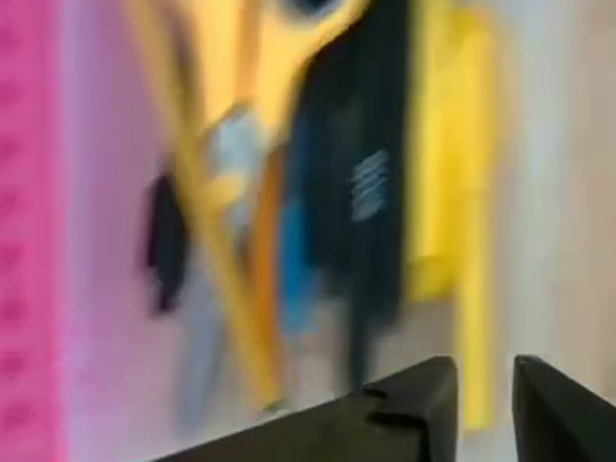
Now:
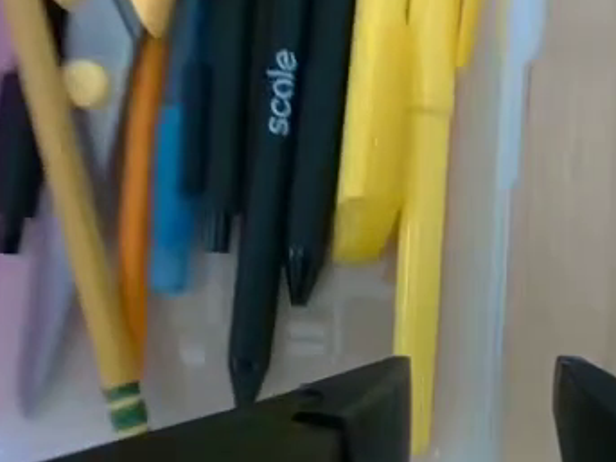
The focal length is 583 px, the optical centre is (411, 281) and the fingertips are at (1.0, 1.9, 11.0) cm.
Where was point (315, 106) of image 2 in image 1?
[395, 194]
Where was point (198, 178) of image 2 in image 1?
[314, 250]
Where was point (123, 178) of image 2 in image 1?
[256, 252]
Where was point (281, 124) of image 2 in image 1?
[371, 208]
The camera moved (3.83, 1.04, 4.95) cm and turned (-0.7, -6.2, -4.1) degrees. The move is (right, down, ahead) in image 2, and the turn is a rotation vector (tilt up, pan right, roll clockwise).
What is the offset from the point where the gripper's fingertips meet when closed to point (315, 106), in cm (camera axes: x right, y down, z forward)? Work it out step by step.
In image 1: (395, 194)
Lens distortion: small
Without the rotation = (395, 194) rotated by (0.7, 6.2, 4.1) degrees = (465, 188)
Disparity in x = 465 - 315 = 150 px
Pixels from centre = 465 - 411 = 54 px
Depth = (focal length · move right - pixels from centre · move ahead) / disparity = (583 · 3.83 - 54 · 4.95) / 150 = (2232.89 - 267.3) / 150 = 1965.59 / 150 = 13.1 cm
Right of the camera = (x - centre x) · depth / focal length = (315 - 411) · 13.1 / 583 = -2.2 cm
Down from the camera = (y - centre y) · depth / focal length = (106 - 281) · 13.1 / 583 = -3.9 cm
From the fingertips = (right, down, depth) - fingertips = (-2.2, -3.9, 13.1) - (1.0, 1.9, 11.0) = (-3.2, -5.8, 2.1) cm
If I closed now, would that point be between the fingertips? no
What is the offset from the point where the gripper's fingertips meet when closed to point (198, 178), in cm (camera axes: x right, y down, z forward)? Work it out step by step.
In image 1: (314, 250)
Lens distortion: small
Without the rotation = (314, 250) rotated by (0.7, 6.2, 4.1) degrees = (381, 239)
Disparity in x = 381 - 198 = 183 px
Pixels from centre = 381 - 411 = -30 px
Depth = (focal length · move right - pixels from centre · move ahead) / disparity = (583 · 3.83 - (-30) · 4.95) / 183 = (2232.89 - (-148.5)) / 183 = 2381.39 / 183 = 13.0 cm
Right of the camera = (x - centre x) · depth / focal length = (198 - 411) · 13.0 / 583 = -4.7 cm
Down from the camera = (y - centre y) · depth / focal length = (178 - 281) · 13.0 / 583 = -2.3 cm
From the fingertips = (right, down, depth) - fingertips = (-4.7, -2.3, 13.0) - (1.0, 1.9, 11.0) = (-5.7, -4.2, 2.0) cm
If I closed now, would that point be between the fingertips? no
